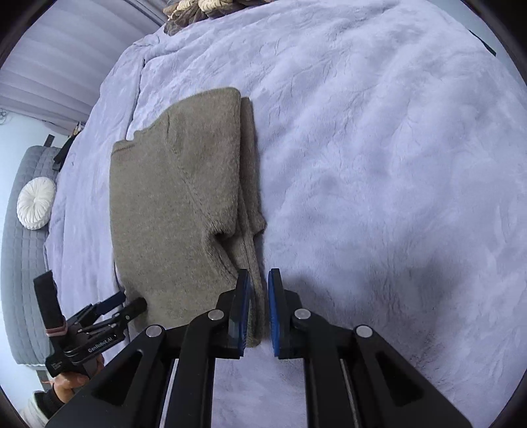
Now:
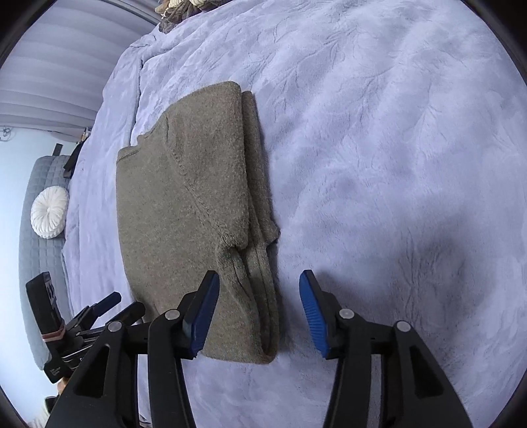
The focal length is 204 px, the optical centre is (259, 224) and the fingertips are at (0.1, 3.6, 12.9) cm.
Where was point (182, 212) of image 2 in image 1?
[177, 202]
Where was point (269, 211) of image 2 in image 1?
[257, 205]
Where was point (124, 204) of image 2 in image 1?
[118, 195]
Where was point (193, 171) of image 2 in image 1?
[191, 165]
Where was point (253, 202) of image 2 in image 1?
[243, 195]
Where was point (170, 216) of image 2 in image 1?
[165, 206]
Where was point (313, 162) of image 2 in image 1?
[300, 162]
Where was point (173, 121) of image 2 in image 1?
[175, 119]
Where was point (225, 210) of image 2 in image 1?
[216, 199]
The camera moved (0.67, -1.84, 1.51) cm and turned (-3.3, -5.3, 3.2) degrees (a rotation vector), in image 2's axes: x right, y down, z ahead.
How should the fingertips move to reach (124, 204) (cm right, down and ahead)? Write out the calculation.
Match in image 1: (118, 195)
Lens distortion: too large to triangulate
Depth ≈ 22.6 cm
Right of the camera ≈ -17.9 cm
Down from the camera ≈ -2.7 cm
From the fingertips = (right, down, depth) - fingertips = (-17.9, -2.7, 22.6) - (0.1, 3.6, 12.9) = (-18.0, -6.3, 9.7) cm
Would closing now pinch that exact spot? no
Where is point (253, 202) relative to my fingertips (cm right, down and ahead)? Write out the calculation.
Match in image 1: (243, 195)
Lens distortion: small
Corrected for the turn = (243, 195) rotated by (3.3, 5.3, -3.2) degrees = (260, 183)
Shift in y = 183 - 202 = -19 px
Pixels from centre = 183 - 224 = -41 px
Depth = (focal length * move down - pixels from centre * move ahead) / shift = (204 * (-1.84) - (-41) * 1.51) / (-19) = (-375.36 - (-61.91)) / (-19) = -313.45 / (-19) = 16.5 cm
Right of the camera = (x - centre x) * depth / focal length = (253 - 259) * 16.5 / 204 = -0.5 cm
Down from the camera = (y - centre y) * depth / focal length = (202 - 224) * 16.5 / 204 = -1.8 cm
From the fingertips = (right, down, depth) - fingertips = (-0.5, -1.8, 16.5) - (0.1, 3.6, 12.9) = (-0.6, -5.4, 3.6) cm
Would closing now pinch that exact spot? no
